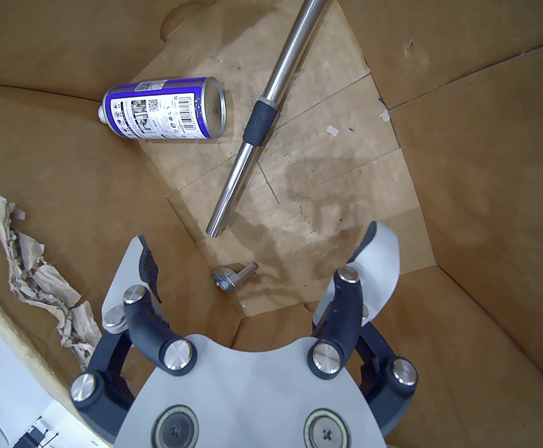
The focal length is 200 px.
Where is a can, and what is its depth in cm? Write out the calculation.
Pixel: (163, 107)
Opposite edges: (161, 80), (162, 139)
Apparent span = sqrt((162 - 161)^2 + (139 - 80)^2) = 59 px
Actual span: about 4.6 cm
Depth = focal length * actual span / apparent span = 200 * 4.6 / 59 = 15.6 cm
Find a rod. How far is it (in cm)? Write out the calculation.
Pixel: (261, 115)
Opposite edges: (253, 111), (273, 120)
Apparent span = sqrt((273 - 253)^2 + (120 - 111)^2) = 22 px
Actual span: about 1.8 cm
Depth = focal length * actual span / apparent span = 200 * 1.8 / 22 = 16.4 cm
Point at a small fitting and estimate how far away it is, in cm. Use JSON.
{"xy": [233, 278], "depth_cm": 22.8}
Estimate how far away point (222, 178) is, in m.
0.205
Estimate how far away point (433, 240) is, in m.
0.168
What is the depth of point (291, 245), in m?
0.211
